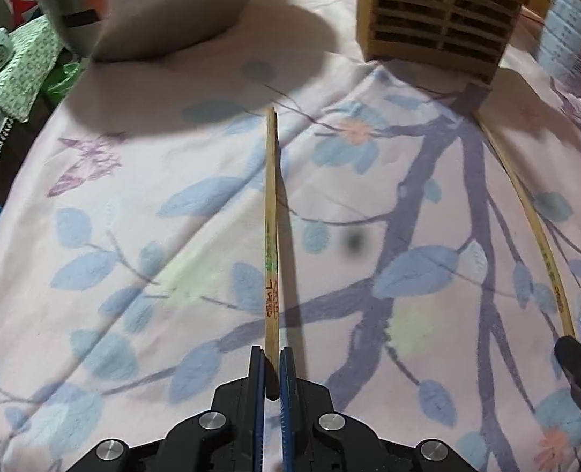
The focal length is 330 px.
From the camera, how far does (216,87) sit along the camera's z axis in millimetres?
248

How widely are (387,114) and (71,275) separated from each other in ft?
0.79

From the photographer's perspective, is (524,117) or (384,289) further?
(524,117)

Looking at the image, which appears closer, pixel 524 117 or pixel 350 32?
pixel 524 117

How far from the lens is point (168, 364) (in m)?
0.14

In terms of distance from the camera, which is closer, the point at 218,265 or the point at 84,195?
the point at 218,265

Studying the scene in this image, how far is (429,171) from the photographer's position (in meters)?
0.20

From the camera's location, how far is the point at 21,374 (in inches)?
4.95

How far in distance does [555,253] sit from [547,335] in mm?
63

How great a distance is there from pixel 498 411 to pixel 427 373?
0.05m

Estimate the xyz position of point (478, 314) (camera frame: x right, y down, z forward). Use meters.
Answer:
(0.102, 0.039, 0.153)

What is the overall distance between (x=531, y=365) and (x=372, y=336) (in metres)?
0.10

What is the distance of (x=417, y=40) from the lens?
247 millimetres

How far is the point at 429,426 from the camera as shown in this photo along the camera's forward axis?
0.408 feet

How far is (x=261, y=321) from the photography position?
0.499ft

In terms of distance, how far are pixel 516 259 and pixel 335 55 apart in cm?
22.8

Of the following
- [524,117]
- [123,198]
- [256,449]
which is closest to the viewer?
[256,449]

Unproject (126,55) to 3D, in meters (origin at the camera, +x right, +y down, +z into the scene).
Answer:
(-0.155, -0.183, 0.259)

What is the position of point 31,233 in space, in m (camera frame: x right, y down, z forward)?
(-0.176, -0.008, 0.175)

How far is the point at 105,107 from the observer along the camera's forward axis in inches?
9.37

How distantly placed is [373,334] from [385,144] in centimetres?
12.9

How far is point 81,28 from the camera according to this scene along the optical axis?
8.26 inches

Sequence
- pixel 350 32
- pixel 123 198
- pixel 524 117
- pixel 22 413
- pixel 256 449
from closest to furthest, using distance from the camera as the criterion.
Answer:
1. pixel 256 449
2. pixel 22 413
3. pixel 123 198
4. pixel 524 117
5. pixel 350 32
